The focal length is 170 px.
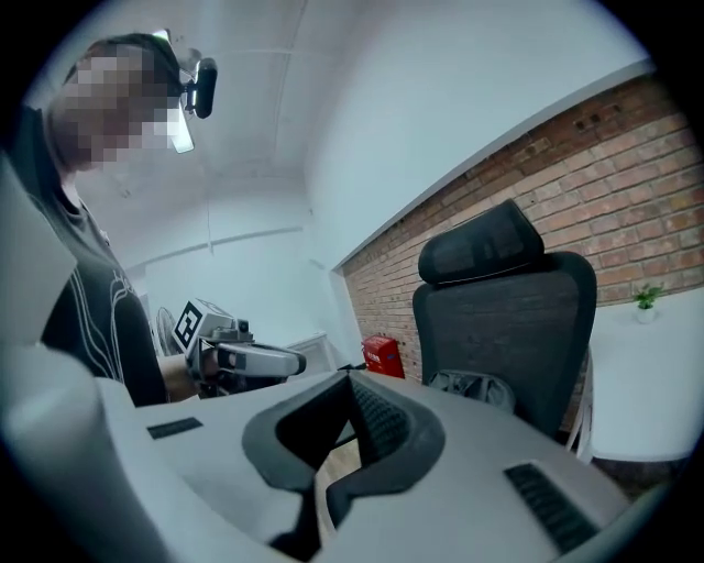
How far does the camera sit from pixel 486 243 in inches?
12.86

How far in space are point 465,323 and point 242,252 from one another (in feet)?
7.12

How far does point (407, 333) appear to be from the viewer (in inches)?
49.54

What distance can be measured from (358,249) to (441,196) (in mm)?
814

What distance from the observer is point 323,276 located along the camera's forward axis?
210.6 cm

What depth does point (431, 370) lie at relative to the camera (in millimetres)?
497

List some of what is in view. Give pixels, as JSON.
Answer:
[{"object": "bag", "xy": [472, 388]}]

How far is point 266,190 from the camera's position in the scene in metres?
1.99

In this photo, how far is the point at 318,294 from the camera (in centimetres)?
203.7

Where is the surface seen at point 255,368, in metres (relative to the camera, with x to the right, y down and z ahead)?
(-0.112, 0.100, 0.163)

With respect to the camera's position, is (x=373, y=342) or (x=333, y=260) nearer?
(x=373, y=342)

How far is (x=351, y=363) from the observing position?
198.7 cm

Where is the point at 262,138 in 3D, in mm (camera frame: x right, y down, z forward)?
(-1078, -1720, 1455)

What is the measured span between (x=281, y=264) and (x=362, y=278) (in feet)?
3.32

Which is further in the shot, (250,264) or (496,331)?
(250,264)

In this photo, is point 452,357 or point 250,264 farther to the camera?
point 250,264

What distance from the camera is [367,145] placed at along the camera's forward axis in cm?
94.1

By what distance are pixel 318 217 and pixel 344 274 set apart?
2.612ft
